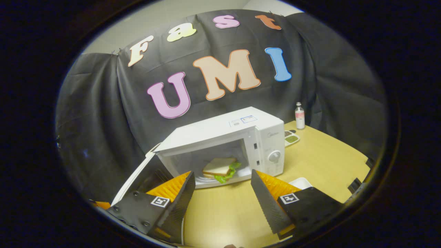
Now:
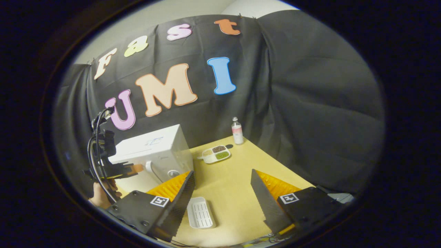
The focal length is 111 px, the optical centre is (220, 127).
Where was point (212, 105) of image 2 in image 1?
[273, 90]
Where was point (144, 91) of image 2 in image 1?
[205, 73]
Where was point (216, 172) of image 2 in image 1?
[294, 155]
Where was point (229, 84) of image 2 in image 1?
[286, 73]
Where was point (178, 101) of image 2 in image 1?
[243, 85]
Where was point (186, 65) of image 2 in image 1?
[246, 51]
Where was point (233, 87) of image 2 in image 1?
[289, 75]
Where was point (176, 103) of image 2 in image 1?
[240, 87]
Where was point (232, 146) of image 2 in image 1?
[295, 131]
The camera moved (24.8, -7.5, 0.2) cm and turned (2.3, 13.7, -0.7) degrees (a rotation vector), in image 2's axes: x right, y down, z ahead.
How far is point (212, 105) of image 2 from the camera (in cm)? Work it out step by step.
In image 1: (273, 90)
Lens distortion: too large to triangulate
Depth ~ 71.1 cm
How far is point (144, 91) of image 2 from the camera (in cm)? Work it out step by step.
In image 1: (205, 73)
Lens distortion: too large to triangulate
Depth ~ 54.3 cm
